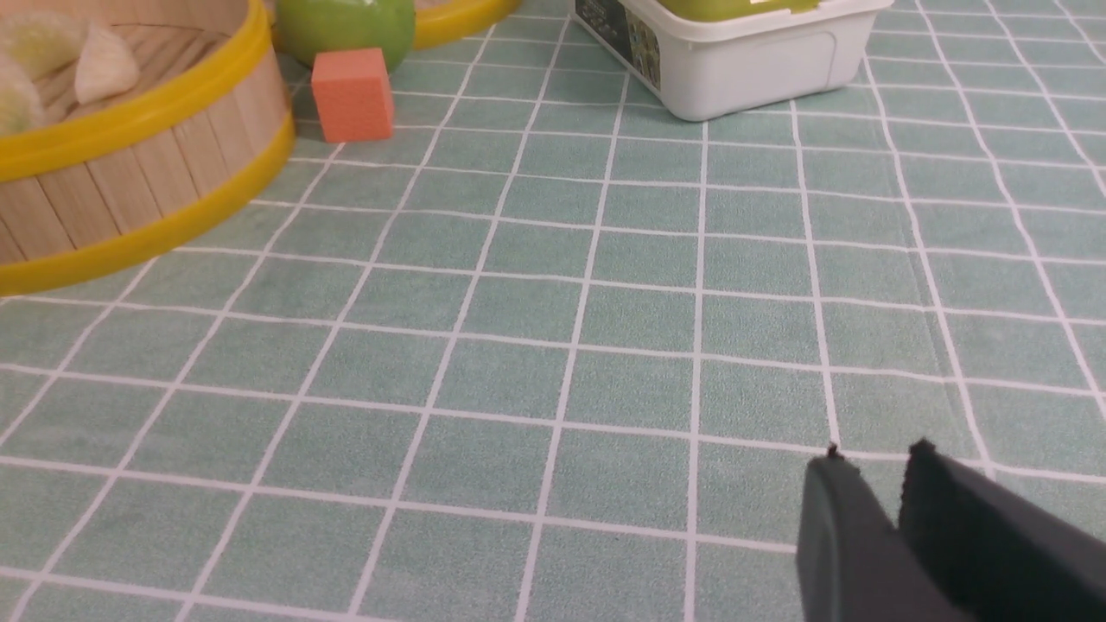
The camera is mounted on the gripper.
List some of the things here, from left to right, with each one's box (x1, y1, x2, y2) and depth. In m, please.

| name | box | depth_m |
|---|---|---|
| round wooden basket | [0, 0, 295, 295] | 0.335 |
| orange cube | [311, 48, 394, 143] | 0.418 |
| white plastic basket | [569, 0, 893, 121] | 0.415 |

